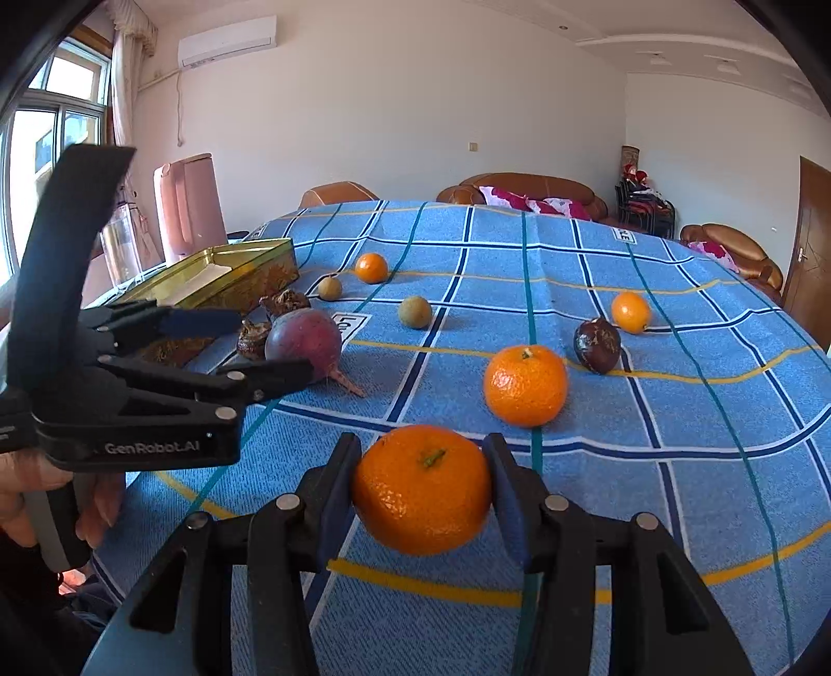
How much is the width of the small tan fruit at (414, 311) (inches)? Tell me briefly.
Answer:
About 1.1 inches across.
Which of the dark fruit at (595, 336) and the large orange at (422, 482) is at the front, depth-wise? Tell me briefly.
Answer:
Looks like the large orange.
Distance between the large orange at (422, 482) and the small tan fruit at (414, 311) please
Report lengths in inches. Tell me briefly.
Answer:
roughly 7.0 inches
